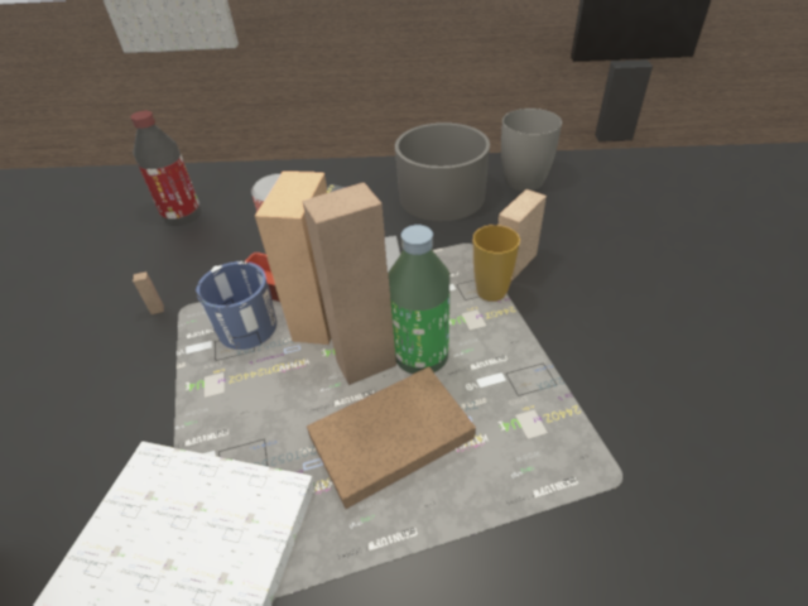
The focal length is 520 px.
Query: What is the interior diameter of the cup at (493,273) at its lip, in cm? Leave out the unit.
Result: 5
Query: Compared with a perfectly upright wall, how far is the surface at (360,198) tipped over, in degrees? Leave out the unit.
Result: 90
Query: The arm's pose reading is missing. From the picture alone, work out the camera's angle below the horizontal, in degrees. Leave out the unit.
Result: 44
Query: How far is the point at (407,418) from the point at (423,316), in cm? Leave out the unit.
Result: 11
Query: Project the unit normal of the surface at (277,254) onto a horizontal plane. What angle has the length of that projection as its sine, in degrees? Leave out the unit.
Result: 90
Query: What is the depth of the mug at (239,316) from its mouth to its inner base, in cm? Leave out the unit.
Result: 7
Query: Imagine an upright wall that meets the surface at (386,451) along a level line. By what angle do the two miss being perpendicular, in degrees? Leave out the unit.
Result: 0
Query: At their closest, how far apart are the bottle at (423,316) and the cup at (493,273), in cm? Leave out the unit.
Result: 8
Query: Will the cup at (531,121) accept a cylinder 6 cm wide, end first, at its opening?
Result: Yes
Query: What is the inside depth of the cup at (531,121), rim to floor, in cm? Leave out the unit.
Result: 11
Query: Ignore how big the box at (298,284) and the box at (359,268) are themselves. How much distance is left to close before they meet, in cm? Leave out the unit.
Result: 3
